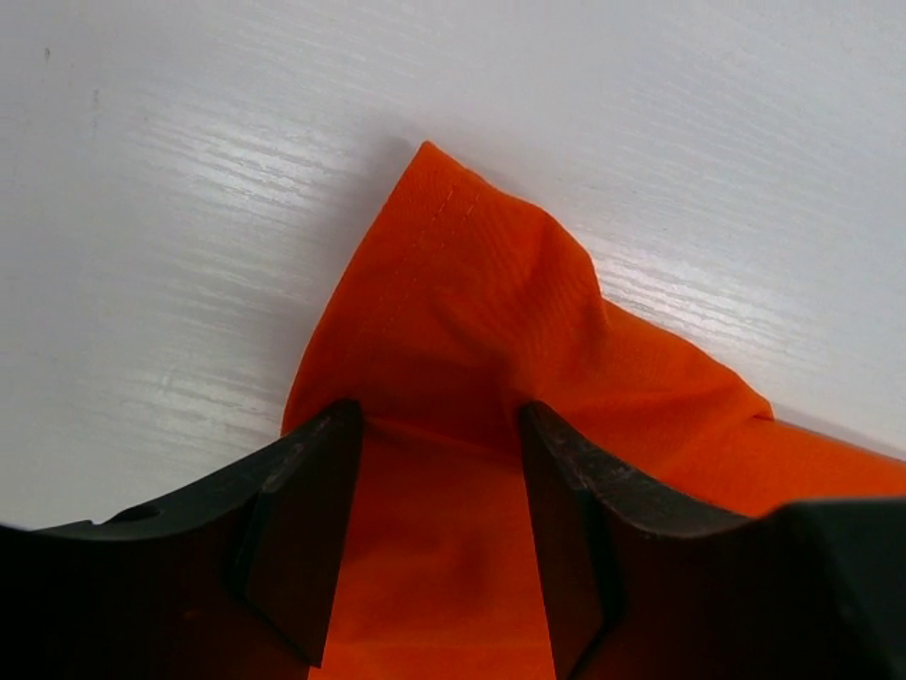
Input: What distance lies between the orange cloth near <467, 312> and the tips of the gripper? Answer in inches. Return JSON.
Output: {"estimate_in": 1.1}
